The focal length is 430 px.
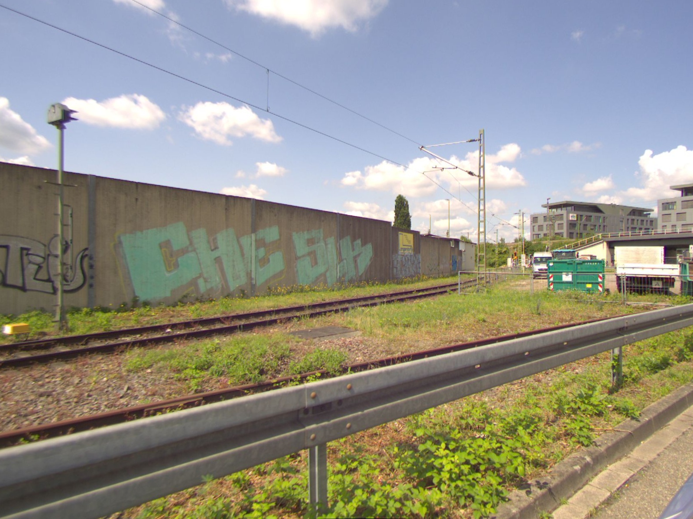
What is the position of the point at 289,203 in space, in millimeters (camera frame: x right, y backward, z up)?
(-2574, -19733, 2464)

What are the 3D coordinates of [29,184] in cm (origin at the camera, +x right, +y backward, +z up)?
(-859, -1209, 198)

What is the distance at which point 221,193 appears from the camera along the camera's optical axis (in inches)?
658

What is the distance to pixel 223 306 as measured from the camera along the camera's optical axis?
14130mm

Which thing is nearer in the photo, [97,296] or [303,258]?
[97,296]

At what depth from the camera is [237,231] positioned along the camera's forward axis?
1737 centimetres

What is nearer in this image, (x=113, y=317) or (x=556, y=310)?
(x=113, y=317)

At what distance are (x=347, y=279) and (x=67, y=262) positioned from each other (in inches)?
580

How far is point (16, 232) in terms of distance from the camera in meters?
11.9

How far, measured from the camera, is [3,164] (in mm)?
11675

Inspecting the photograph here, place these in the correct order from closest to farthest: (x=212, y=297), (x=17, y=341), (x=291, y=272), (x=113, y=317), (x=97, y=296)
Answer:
(x=17, y=341) → (x=113, y=317) → (x=97, y=296) → (x=212, y=297) → (x=291, y=272)

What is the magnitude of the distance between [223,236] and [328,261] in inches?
259

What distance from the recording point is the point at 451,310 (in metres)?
11.6

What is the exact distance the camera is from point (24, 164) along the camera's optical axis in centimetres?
1202

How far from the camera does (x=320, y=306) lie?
15620 millimetres

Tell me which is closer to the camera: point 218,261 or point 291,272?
point 218,261

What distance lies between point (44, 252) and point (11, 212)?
1262mm

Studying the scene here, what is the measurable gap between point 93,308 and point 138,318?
2.25 metres

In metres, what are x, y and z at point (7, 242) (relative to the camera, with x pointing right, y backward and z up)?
(-8.90, -11.73, 0.42)

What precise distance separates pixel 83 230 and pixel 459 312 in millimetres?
11213

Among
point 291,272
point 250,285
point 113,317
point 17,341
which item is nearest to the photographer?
point 17,341

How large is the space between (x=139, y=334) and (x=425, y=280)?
2455cm

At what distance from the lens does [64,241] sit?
1274 centimetres
